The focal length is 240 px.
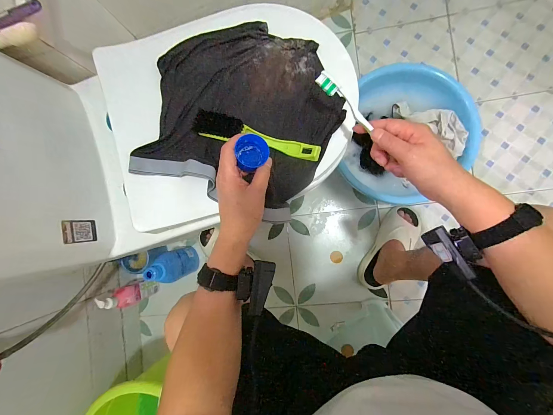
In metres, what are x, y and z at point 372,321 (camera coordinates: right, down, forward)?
(0.266, 0.315, 0.676)

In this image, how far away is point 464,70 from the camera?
0.76 m

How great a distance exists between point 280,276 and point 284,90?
1.953 feet

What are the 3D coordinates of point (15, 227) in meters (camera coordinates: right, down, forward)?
(-0.538, 0.040, 0.503)

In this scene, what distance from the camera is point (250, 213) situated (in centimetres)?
33.0

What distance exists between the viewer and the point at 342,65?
40.1 cm

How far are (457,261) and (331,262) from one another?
0.52m

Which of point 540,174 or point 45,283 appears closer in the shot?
point 45,283

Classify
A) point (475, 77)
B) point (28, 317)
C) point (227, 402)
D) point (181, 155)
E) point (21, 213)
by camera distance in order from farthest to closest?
point (475, 77)
point (28, 317)
point (21, 213)
point (181, 155)
point (227, 402)

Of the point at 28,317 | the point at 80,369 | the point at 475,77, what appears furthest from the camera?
the point at 475,77

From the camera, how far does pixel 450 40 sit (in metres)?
0.77

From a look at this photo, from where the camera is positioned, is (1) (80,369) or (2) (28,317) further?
(1) (80,369)

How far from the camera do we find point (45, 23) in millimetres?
412

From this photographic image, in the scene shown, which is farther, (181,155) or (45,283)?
(45,283)

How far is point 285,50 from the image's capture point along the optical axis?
404 mm

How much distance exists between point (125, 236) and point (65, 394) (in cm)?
51.3

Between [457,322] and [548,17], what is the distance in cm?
96.2

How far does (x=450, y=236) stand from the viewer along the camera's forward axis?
0.31 m

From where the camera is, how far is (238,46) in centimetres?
40.7

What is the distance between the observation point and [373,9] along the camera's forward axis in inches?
31.23

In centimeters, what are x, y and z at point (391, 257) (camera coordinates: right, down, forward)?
(32.5, 14.2, 69.1)

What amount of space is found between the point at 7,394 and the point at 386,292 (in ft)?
3.15

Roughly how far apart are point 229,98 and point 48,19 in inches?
13.44
